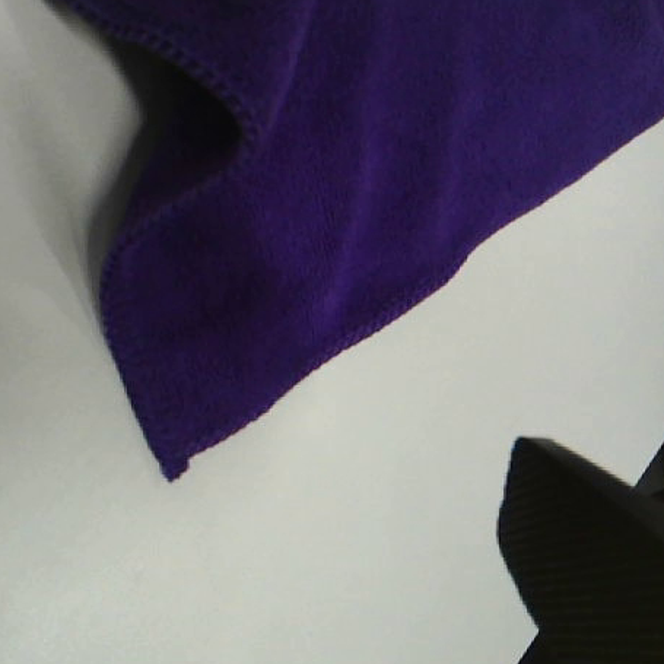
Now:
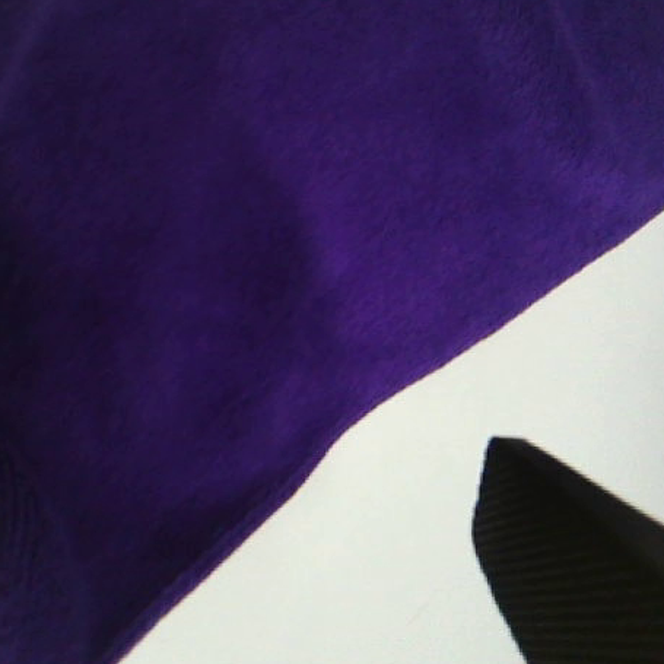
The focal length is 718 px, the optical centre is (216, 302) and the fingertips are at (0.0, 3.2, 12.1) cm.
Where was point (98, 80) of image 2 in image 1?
out of view
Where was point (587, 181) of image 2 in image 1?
[639, 62]
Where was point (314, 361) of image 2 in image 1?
[460, 181]
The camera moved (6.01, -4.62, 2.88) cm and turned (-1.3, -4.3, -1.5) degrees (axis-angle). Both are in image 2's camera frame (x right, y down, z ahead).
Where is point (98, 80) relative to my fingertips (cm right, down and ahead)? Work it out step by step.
In image 1: out of view, so can't triangulate
Depth ≈ 11.9 cm
Right of the camera = (x - centre x) · depth / focal length = (98 - 216) · 11.9 / 718 = -2.0 cm
Down from the camera = (y - centre y) · depth / focal length = (80 - 302) · 11.9 / 718 = -3.7 cm
From the fingertips = (right, down, depth) - fingertips = (-2.0, -3.7, 11.9) - (0.0, 3.2, 12.1) = (-2.0, -6.9, -0.2) cm
Between the fingers? no
